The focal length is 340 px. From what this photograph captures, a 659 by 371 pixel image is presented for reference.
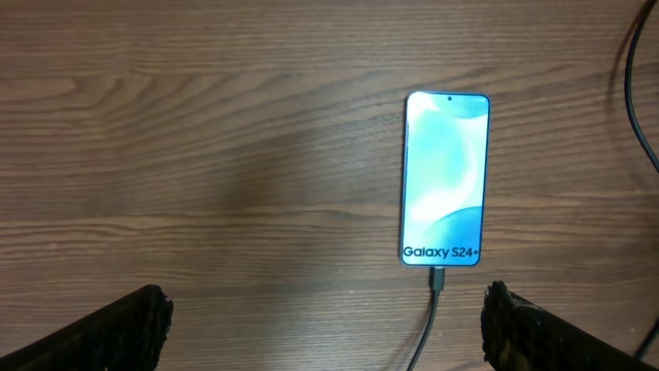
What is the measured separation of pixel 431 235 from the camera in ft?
1.008

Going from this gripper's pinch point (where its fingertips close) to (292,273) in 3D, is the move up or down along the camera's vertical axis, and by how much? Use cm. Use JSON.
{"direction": "down", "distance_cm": 4.8}

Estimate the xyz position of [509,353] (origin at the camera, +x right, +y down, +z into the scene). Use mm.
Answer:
(46, 43, 85)

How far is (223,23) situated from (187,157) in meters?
0.121

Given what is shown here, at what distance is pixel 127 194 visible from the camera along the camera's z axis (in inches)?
11.72

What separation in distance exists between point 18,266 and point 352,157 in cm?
31.7

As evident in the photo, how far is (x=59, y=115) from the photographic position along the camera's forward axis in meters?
0.289

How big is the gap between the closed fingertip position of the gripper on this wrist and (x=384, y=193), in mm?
222

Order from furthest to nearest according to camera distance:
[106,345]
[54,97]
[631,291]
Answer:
[631,291], [54,97], [106,345]

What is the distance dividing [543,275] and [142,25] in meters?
0.435

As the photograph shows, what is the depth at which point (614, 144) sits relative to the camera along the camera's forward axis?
31.6 centimetres

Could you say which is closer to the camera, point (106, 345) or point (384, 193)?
point (106, 345)

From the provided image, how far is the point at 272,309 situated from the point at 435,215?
175 mm

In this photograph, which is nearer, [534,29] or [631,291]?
[534,29]

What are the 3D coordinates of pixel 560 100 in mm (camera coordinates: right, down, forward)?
(215, -80, 310)

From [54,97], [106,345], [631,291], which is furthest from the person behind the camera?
[631,291]

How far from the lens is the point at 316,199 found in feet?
1.006

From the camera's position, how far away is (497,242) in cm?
31.9

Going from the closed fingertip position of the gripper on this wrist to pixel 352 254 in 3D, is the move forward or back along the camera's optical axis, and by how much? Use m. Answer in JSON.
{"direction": "forward", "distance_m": 0.218}

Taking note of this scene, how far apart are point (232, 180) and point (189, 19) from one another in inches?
5.67

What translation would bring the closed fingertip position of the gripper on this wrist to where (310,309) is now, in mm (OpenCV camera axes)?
(-18, 83, 221)

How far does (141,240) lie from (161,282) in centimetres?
4.3

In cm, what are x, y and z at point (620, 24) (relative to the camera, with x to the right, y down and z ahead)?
(26.7, -14.9, 30.6)

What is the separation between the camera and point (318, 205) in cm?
30.7

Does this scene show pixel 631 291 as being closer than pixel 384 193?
No

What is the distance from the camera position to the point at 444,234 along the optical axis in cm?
30.7

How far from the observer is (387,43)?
297 millimetres
